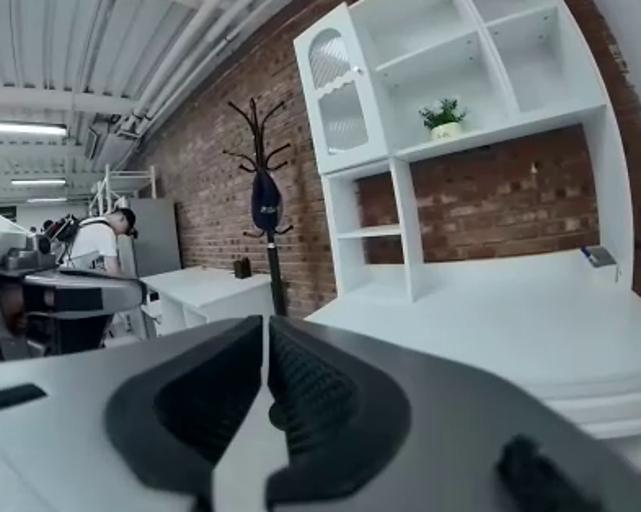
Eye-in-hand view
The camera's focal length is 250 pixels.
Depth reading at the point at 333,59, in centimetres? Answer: 79
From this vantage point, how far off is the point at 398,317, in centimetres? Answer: 80
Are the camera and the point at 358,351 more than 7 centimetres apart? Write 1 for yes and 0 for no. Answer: 1
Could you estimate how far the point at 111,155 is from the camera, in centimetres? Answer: 304
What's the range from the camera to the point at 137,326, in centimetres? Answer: 222
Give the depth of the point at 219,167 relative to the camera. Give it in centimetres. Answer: 183
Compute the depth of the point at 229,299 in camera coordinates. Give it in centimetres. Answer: 133
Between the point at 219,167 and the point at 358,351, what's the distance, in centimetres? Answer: 208
